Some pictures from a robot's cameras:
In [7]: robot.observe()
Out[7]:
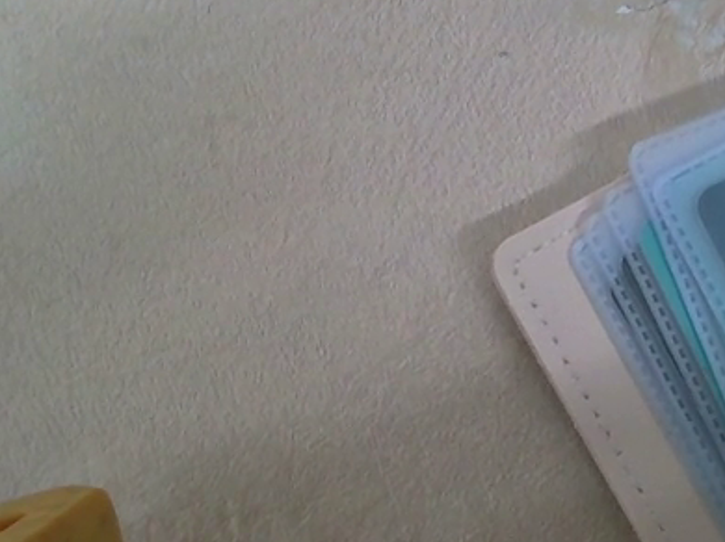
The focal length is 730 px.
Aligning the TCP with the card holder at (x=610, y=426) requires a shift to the right.
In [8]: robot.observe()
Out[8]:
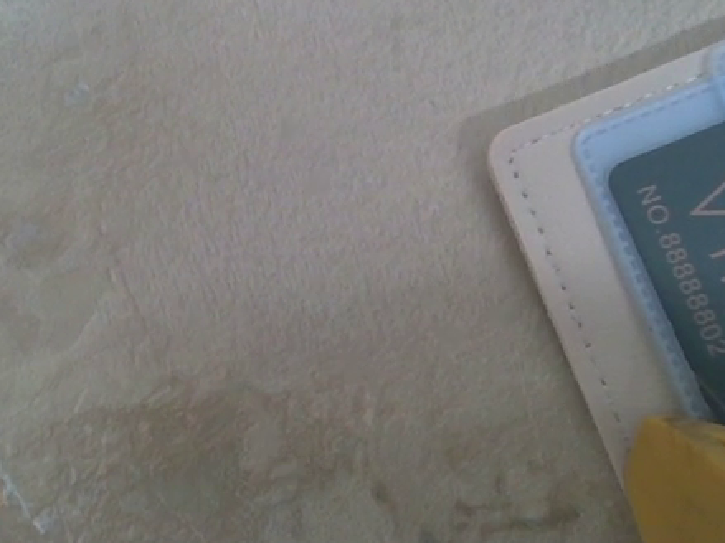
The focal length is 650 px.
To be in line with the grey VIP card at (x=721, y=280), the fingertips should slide 6 centimeters to the right.
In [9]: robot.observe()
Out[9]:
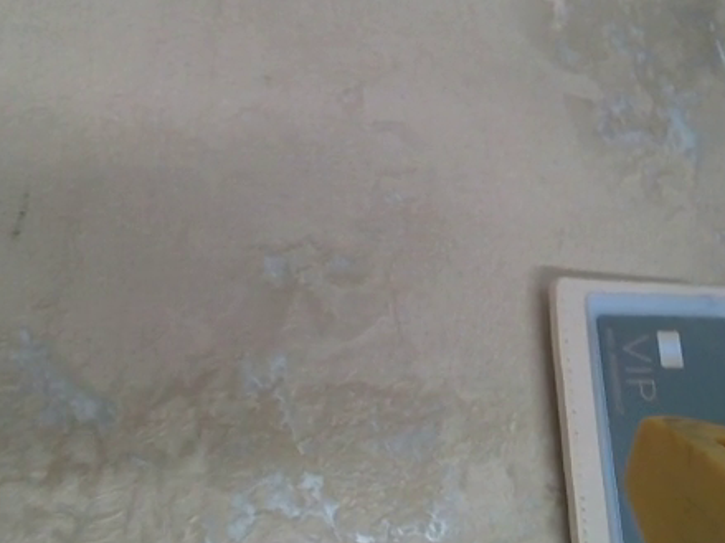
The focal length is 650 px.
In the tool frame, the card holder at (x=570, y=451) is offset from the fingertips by 8 centimeters to the right, 7 centimeters down and 7 centimeters forward.
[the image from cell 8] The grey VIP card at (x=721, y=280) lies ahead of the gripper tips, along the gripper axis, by 1 centimeter.
